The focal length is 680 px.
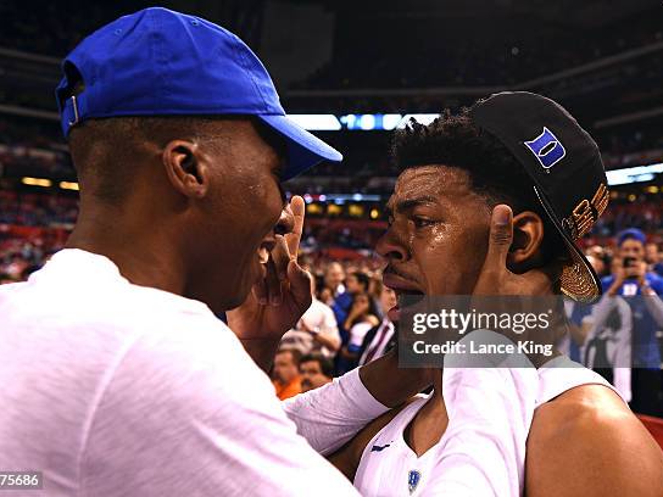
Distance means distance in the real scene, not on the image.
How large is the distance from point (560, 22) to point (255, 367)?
3184 cm

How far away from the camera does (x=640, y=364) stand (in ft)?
16.1

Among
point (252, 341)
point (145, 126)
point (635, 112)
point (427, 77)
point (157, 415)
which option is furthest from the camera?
point (427, 77)

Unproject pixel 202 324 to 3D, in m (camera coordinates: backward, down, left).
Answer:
(-0.79, 0.09, 0.15)

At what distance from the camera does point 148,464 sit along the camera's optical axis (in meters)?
0.73

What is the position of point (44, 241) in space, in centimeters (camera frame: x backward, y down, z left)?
(-2361, -23, 991)

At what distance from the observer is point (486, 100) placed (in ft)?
4.87

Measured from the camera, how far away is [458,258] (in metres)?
1.38

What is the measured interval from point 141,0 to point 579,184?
104ft

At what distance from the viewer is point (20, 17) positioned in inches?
1191

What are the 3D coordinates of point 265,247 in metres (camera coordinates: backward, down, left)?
(-1.68, 0.00, 0.16)

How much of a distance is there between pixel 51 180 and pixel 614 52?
23019 millimetres

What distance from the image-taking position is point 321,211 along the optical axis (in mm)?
32344

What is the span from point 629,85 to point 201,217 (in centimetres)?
2549

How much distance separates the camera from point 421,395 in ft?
5.80

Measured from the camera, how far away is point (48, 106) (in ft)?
98.3

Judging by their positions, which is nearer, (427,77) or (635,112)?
(635,112)

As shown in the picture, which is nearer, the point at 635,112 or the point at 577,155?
the point at 577,155

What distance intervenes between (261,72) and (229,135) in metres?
0.13

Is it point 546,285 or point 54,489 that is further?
point 546,285

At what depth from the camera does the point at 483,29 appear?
3109 cm

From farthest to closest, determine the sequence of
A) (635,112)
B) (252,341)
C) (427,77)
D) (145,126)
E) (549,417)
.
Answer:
(427,77) > (635,112) > (252,341) > (549,417) > (145,126)

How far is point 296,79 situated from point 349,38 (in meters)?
3.22
